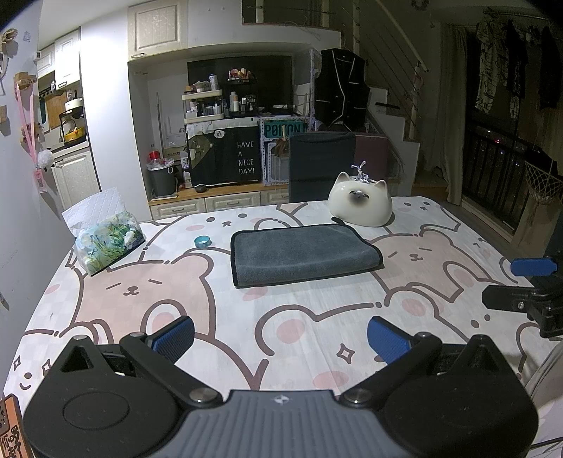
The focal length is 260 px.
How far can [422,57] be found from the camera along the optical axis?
1.983 m

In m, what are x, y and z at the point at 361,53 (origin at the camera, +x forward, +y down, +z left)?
(1.663, -1.746, -0.689)

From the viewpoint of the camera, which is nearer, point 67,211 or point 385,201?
point 67,211

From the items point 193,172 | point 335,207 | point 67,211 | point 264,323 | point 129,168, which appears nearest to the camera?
point 264,323

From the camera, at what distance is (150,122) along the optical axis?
78.91 inches

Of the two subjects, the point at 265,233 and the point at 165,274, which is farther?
the point at 265,233

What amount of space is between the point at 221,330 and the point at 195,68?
2.417m

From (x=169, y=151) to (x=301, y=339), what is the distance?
2.452 m

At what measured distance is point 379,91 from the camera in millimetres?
1841

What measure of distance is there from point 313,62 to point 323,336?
2.094 metres

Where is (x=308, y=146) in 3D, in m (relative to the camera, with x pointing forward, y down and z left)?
(1.258, -0.569, -0.139)

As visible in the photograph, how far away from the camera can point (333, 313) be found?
430mm

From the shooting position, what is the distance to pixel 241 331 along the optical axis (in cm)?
40.2

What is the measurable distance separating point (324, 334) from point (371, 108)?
2220 millimetres

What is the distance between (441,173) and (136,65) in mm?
3473

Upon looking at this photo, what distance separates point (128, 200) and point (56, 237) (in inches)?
52.13

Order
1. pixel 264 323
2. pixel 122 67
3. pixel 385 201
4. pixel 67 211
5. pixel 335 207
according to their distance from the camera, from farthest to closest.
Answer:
1. pixel 122 67
2. pixel 335 207
3. pixel 385 201
4. pixel 67 211
5. pixel 264 323

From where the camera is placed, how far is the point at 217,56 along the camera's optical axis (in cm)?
180.9

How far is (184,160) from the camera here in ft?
7.075

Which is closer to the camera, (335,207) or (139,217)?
(335,207)

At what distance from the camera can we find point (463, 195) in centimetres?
259.3

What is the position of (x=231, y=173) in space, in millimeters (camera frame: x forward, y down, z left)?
(2185, -736, 431)

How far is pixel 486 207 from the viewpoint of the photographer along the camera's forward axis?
231.8 cm
